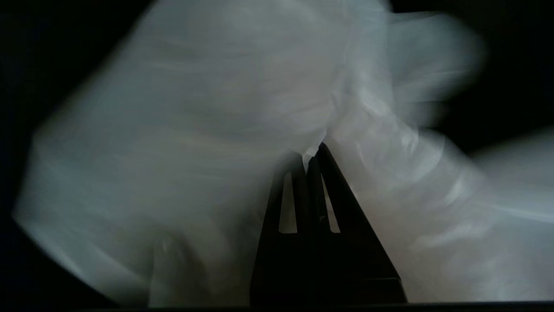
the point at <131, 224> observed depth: 13.1 cm
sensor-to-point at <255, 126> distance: 13.9 cm
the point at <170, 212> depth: 13.0 cm
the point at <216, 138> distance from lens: 13.7 cm
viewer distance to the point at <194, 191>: 13.3 cm
